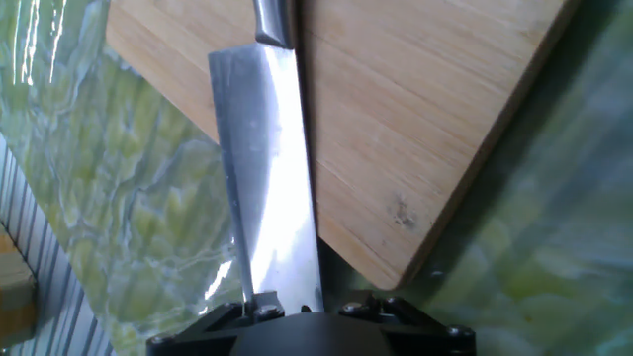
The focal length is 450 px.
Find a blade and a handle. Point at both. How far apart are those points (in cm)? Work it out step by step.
Blade: at (253, 68), depth ≈ 26.4 cm
Handle: at (275, 34), depth ≈ 24.1 cm
Gap across the image ≈ 2.0 cm
Depth gap = 26.4 - 24.1 = 2.3 cm
Distance = sqrt(gap across the image^2 + depth gap^2) = sqrt(2.0^2 + 2.3^2) = 3.0 cm
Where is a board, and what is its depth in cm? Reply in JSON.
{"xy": [422, 65], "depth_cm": 20.4}
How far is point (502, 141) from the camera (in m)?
0.201
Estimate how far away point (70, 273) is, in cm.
55.0
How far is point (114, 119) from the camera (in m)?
0.434
